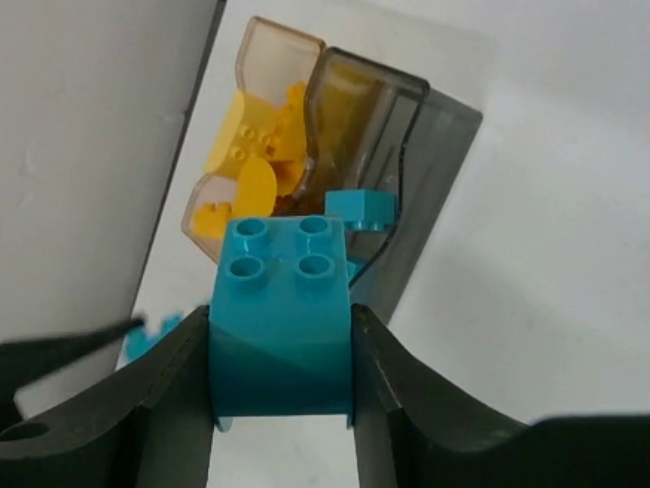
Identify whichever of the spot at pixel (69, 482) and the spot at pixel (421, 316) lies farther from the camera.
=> spot at pixel (421, 316)
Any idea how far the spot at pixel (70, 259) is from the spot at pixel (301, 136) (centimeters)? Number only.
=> 35.9
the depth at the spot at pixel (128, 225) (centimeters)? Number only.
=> 66.5
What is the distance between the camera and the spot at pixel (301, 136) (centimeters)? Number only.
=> 40.2
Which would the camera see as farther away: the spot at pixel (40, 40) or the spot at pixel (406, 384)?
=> spot at pixel (40, 40)
